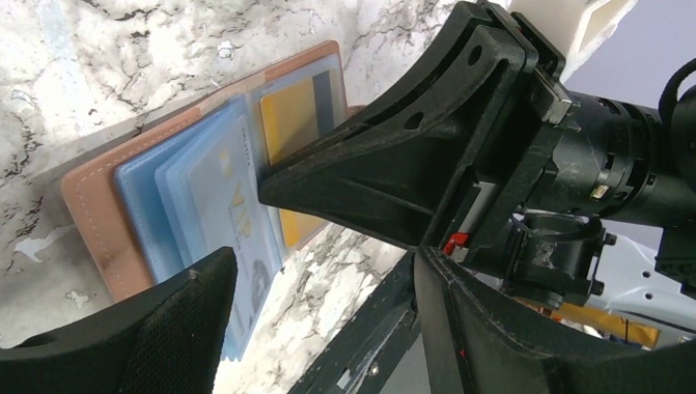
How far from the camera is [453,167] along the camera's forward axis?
184mm

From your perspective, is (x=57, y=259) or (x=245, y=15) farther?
(x=245, y=15)

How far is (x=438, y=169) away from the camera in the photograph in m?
0.191

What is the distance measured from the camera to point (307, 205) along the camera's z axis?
20.9cm

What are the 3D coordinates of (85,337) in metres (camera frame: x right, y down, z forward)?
(-0.044, 0.023, 0.074)

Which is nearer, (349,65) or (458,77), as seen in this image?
(458,77)

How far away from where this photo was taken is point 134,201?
0.152 metres

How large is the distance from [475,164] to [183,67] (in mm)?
119

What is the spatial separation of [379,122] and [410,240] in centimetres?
5.6

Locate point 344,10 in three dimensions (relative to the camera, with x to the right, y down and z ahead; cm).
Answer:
(-0.2, -10.2, 24.5)

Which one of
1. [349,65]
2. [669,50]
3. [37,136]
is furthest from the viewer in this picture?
[669,50]

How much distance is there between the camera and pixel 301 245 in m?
0.251

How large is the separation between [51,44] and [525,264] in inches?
15.89

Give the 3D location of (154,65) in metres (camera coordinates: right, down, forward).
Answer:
(-0.069, -0.047, 0.159)

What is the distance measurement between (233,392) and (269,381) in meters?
0.030

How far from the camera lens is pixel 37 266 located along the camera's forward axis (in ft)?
0.462

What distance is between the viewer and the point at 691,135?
171mm

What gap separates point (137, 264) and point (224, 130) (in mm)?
60

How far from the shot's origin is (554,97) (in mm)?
146

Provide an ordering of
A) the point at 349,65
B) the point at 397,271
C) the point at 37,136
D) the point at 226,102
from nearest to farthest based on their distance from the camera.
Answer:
the point at 37,136, the point at 226,102, the point at 349,65, the point at 397,271

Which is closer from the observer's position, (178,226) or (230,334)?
(178,226)

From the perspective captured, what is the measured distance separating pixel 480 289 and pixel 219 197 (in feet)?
0.374

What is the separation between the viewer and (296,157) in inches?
8.19
